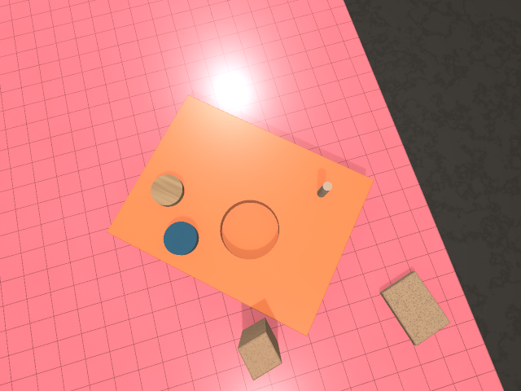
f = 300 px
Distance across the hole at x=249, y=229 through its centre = 53 mm
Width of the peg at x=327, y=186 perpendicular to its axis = 8 mm
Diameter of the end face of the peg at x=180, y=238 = 29 mm
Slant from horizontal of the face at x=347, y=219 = 0 deg
